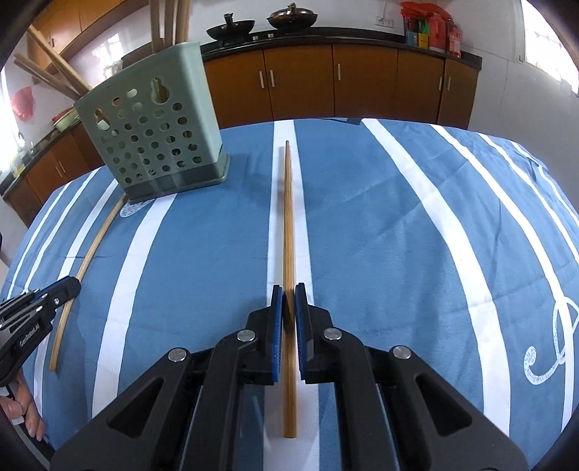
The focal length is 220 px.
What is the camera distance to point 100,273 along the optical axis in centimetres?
15.4

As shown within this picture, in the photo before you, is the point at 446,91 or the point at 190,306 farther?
the point at 446,91

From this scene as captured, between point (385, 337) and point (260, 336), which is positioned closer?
point (260, 336)

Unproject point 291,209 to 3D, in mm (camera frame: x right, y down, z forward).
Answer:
(2, -20, 177)

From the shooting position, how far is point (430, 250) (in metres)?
0.140

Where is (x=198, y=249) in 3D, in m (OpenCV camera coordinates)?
(-0.070, 0.011, 0.162)

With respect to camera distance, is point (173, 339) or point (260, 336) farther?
point (173, 339)

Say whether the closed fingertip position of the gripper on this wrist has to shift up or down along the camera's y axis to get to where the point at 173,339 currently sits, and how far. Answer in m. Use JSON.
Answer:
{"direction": "down", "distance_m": 0.029}

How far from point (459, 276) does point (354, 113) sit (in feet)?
4.546

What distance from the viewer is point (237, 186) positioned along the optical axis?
0.684 ft

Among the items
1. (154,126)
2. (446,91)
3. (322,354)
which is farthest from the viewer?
(446,91)

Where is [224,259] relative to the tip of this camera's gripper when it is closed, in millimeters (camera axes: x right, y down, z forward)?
(-47, -20, 25)

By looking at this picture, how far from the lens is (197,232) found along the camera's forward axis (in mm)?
173

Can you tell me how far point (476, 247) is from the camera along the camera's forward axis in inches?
5.30

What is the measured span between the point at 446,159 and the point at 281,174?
0.687 ft

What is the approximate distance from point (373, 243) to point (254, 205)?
0.333 ft

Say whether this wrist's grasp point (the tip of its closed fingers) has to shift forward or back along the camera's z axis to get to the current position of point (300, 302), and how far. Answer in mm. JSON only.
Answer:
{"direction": "back", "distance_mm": 28}

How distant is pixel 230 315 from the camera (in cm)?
12.6

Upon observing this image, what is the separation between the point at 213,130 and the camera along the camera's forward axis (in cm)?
19.4

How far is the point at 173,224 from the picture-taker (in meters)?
0.183

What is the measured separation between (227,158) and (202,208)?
80 millimetres

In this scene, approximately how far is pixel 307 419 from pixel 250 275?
0.095 m

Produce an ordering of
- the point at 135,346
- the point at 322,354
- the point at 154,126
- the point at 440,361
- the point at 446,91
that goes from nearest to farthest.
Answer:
the point at 322,354
the point at 440,361
the point at 135,346
the point at 154,126
the point at 446,91

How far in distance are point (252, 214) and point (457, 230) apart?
17.3 cm

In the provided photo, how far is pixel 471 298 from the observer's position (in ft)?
0.362

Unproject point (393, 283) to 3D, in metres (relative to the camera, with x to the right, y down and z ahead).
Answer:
(0.066, 0.030, 0.129)

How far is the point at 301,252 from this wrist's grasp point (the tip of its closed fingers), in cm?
3.4
